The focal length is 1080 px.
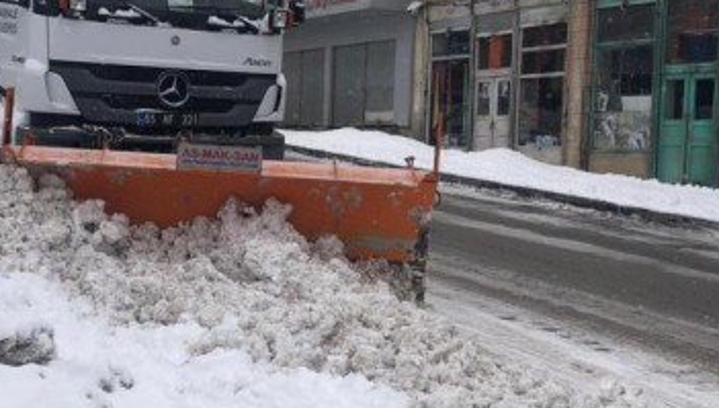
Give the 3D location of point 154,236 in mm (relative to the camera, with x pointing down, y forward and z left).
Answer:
(223, 7264, 1397)

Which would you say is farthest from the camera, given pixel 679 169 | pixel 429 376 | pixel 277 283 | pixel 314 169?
pixel 679 169

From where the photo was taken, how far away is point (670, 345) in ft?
24.3

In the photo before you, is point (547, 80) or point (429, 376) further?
point (547, 80)

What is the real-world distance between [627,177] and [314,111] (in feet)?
42.6

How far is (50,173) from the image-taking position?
708 centimetres

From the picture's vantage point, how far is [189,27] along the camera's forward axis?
29.0 feet

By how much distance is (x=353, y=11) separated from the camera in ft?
96.3

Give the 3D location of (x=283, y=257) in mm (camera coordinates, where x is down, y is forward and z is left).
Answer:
(337, 6784, 481)

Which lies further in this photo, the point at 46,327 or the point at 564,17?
the point at 564,17

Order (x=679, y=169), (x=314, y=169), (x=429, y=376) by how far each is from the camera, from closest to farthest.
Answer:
(x=429, y=376) < (x=314, y=169) < (x=679, y=169)

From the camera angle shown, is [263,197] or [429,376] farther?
[263,197]

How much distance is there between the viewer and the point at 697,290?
392 inches

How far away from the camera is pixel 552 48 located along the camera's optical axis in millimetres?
24364

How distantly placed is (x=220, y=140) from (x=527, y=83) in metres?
17.1

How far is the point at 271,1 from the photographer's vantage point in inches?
376

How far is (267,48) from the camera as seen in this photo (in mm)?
9383

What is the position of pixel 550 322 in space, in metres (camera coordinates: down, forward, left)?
(0.86, 7.85, -1.37)

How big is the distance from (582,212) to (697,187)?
409cm

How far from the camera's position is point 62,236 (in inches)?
264

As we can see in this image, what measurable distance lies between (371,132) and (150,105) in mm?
19859

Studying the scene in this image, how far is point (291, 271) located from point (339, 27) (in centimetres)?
2511

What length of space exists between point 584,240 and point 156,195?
7.15 m
